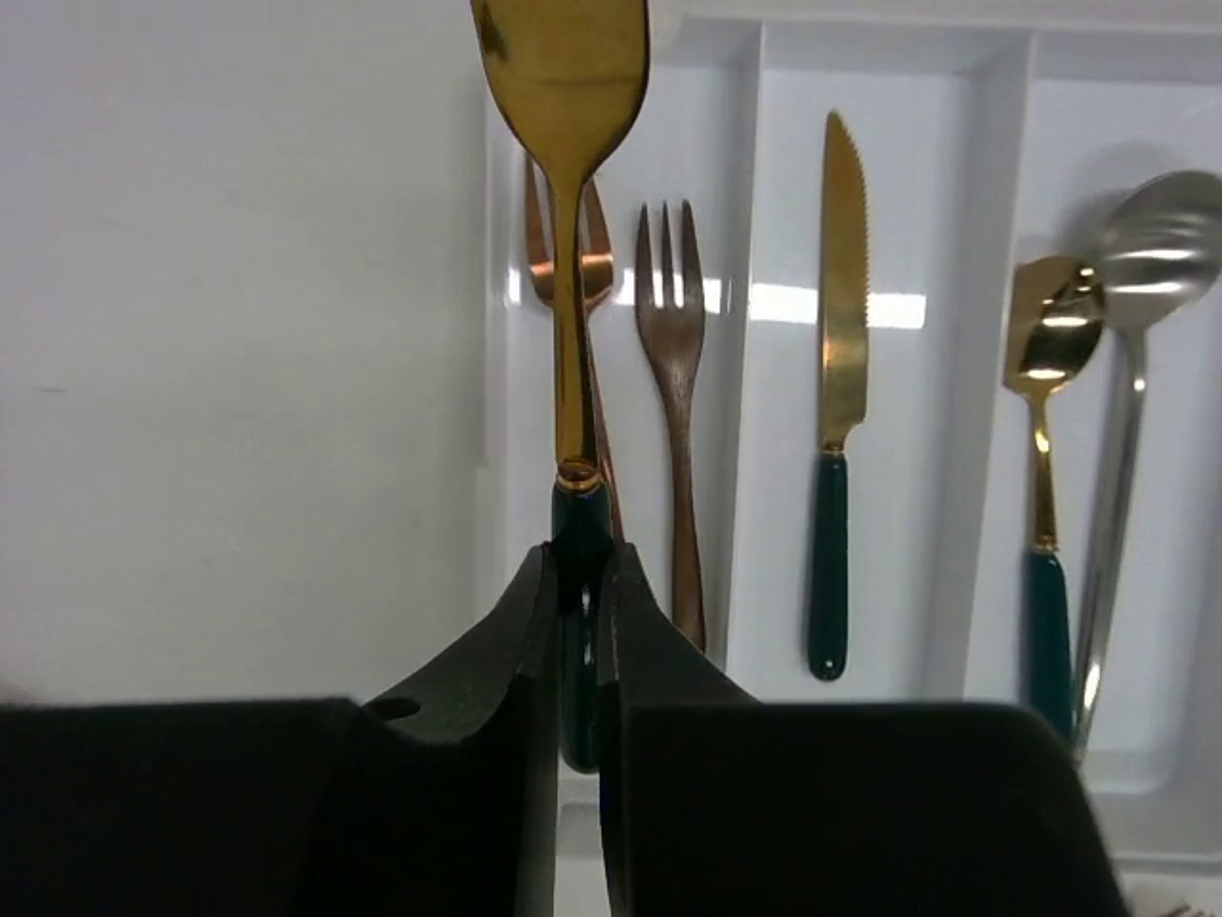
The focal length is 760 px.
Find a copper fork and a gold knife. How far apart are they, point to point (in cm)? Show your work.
Copper fork: at (673, 383), depth ≈ 26.1 cm
Gold knife: at (835, 383), depth ≈ 26.2 cm
Gap across the image ≈ 5.7 cm
Depth gap = 26.2 - 26.1 = 0.1 cm
Distance = √(gap across the image² + depth gap²) = √(5.7² + 0.1²) = 5.7 cm
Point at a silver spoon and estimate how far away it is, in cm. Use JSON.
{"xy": [1140, 325], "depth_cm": 25.6}
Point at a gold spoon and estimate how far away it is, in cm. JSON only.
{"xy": [1045, 440], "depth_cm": 26.5}
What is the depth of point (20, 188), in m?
0.258
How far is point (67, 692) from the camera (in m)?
0.287
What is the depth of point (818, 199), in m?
0.256
